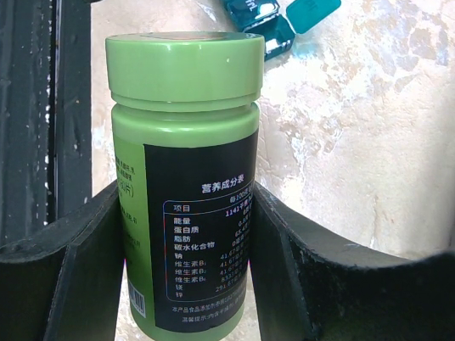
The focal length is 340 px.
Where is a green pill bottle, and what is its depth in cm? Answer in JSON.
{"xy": [185, 88], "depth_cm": 8.6}
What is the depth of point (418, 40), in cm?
28.1
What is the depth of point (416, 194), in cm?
25.7
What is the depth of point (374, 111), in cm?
27.5
